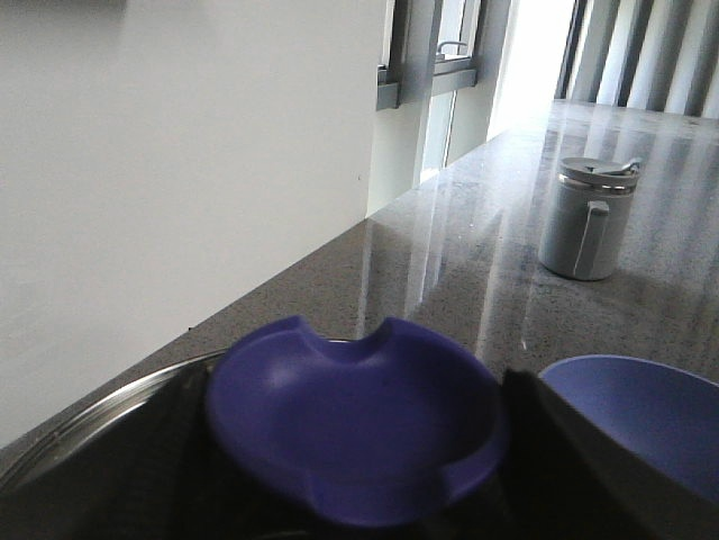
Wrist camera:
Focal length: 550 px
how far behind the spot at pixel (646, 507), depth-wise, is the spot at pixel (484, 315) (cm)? 47.1 cm.
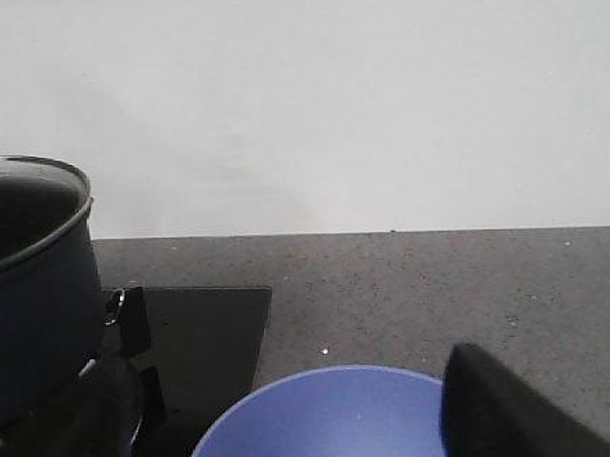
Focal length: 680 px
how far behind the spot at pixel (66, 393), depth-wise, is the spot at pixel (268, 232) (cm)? 55.7 cm.
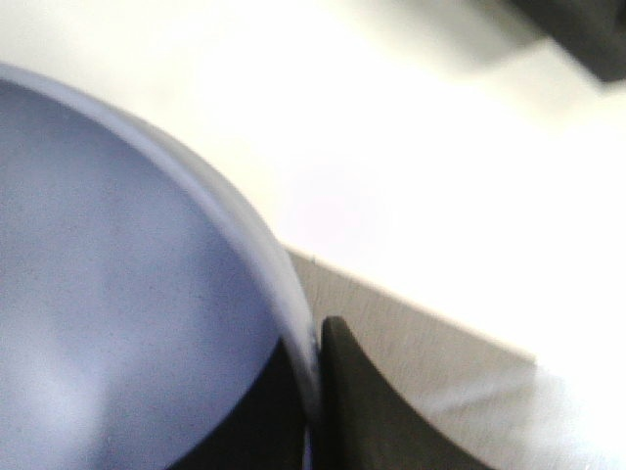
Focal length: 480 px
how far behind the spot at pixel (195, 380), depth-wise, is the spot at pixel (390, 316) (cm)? 39.3 cm.
